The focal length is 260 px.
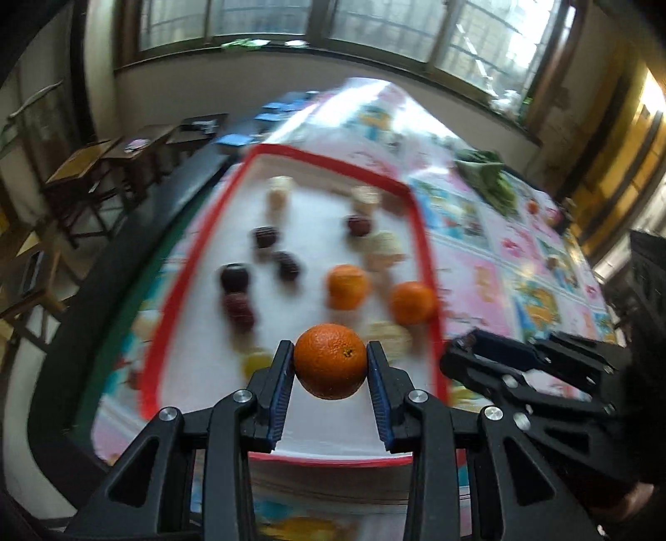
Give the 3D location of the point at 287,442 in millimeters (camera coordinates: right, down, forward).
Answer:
(-28, 105, 142)

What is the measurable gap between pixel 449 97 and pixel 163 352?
1470mm

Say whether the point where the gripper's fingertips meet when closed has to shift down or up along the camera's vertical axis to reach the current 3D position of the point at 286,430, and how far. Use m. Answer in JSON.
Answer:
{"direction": "down", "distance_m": 0.063}

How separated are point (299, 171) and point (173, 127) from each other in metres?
1.15

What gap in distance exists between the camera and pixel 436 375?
0.18 m

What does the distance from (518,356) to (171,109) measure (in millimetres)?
1796

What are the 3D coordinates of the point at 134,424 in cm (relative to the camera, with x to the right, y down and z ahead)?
(-14.0, 10.2, 12.1)

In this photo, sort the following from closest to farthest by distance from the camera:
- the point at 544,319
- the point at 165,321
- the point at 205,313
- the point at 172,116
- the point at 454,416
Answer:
the point at 454,416 → the point at 165,321 → the point at 205,313 → the point at 544,319 → the point at 172,116

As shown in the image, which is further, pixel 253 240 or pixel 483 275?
pixel 483 275

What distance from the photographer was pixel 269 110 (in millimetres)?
411

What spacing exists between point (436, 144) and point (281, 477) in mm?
602

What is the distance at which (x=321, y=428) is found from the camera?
15.2 cm

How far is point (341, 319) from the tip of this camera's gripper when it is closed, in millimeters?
71

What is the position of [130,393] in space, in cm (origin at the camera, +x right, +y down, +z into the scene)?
(-14.7, 8.3, 13.3)

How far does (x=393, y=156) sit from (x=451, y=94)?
42.13 inches

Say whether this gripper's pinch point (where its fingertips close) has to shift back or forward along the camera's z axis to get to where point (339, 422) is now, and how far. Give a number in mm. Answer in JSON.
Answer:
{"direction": "forward", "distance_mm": 26}

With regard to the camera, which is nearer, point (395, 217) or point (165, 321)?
point (165, 321)

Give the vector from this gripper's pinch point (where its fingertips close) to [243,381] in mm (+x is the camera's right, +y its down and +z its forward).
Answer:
(-58, 33, 26)

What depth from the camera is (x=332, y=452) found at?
14.4cm

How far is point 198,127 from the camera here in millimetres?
920

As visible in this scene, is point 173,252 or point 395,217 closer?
point 173,252

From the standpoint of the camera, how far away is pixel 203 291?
0.605ft

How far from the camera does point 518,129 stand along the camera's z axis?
0.95 meters

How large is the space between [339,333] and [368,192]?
0.20 metres

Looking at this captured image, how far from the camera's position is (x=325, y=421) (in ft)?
0.51

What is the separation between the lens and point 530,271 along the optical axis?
313 mm

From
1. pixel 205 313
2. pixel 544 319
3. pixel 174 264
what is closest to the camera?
pixel 205 313
